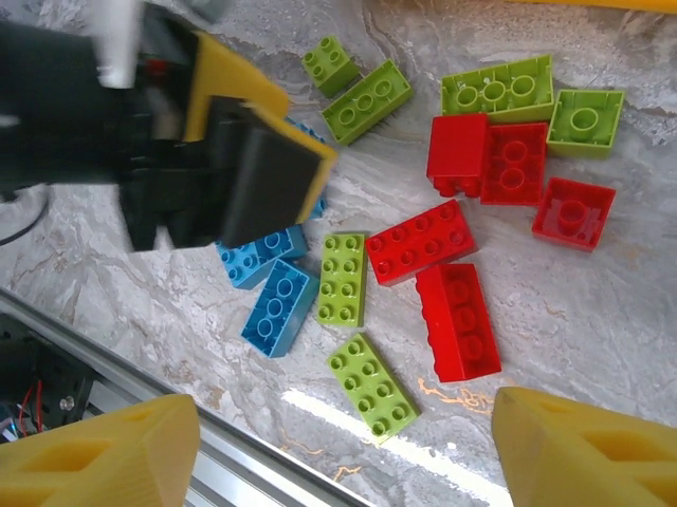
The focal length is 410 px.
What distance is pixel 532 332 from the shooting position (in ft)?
0.771

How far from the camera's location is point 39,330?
45.1 cm

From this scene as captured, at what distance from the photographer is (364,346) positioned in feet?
0.884

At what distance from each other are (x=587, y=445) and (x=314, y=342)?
0.242m

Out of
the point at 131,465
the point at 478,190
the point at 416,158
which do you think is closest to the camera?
the point at 131,465

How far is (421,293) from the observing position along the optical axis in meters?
0.239

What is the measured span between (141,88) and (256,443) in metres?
0.258

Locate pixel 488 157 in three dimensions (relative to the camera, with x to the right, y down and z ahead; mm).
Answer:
(86, -56, 240)

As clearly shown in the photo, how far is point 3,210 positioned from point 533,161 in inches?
24.62

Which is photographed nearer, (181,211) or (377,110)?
(181,211)

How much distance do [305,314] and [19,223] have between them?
44.0 cm

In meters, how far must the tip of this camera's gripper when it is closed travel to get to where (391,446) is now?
0.191

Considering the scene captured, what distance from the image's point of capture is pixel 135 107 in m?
0.138

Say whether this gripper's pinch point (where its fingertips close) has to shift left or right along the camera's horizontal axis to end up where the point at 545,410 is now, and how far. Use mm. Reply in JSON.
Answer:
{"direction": "right", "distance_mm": 38}

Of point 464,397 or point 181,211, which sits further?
point 464,397

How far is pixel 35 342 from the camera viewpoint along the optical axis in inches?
16.89

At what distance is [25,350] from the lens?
0.418m

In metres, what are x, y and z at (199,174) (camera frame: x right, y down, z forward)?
(-0.053, -0.030, 0.154)

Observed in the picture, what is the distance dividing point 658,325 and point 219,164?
0.227 metres

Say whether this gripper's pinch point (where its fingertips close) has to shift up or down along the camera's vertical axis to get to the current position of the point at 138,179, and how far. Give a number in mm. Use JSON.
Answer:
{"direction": "up", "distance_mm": 62}

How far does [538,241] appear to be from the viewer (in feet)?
0.792

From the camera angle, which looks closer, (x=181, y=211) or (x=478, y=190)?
(x=181, y=211)

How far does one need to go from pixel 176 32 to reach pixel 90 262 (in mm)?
328

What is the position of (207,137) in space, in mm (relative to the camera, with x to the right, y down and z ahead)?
(-51, -45, 159)

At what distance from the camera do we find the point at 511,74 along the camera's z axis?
24.7 centimetres

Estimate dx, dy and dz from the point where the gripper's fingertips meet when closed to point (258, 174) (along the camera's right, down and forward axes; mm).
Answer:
(-33, -66, 68)

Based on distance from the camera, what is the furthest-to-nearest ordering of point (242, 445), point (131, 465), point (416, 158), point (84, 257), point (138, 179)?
point (84, 257) > point (242, 445) > point (416, 158) > point (138, 179) > point (131, 465)
